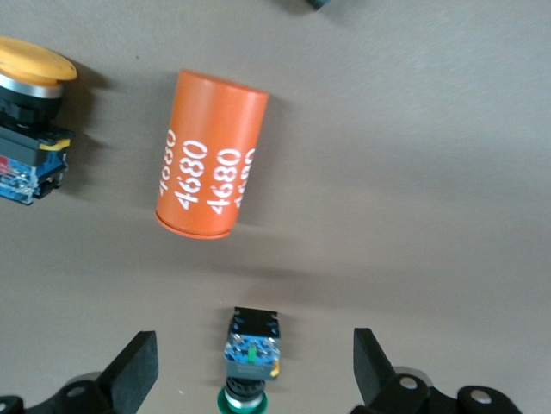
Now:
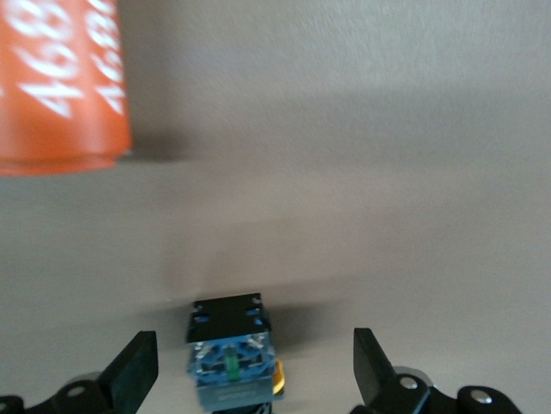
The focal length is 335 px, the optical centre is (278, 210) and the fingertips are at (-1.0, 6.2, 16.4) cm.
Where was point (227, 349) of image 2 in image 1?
[252, 342]
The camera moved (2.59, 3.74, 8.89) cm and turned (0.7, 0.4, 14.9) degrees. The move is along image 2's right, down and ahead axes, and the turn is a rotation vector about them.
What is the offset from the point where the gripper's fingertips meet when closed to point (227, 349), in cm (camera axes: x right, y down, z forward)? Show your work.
In image 1: (252, 342)
Lens distortion: small
With the camera's turn undone = (252, 342) rotated by (-0.7, -0.4, -14.9) degrees = (285, 349)
Shift in x = 285 - 227 = 58 px
Pixels from centre = 285 - 278 = 7 px
Depth = (focal length * move right - pixels from centre * move ahead) / shift = (335 * 2.59 - 7 * 8.89) / 58 = (867.65 - 62.23) / 58 = 805.42 / 58 = 13.9 cm
Right of the camera = (x - centre x) * depth / focal length = (227 - 278) * 13.9 / 335 = -2.1 cm
Down from the camera = (y - centre y) * depth / focal length = (349 - 210) * 13.9 / 335 = 5.8 cm
Offset = (right, down, depth) - fingertips = (-2.1, 5.8, 13.9) - (-1.0, 6.2, 16.4) = (-1.1, -0.4, -2.5) cm
Would closing now pinch that exact spot? yes
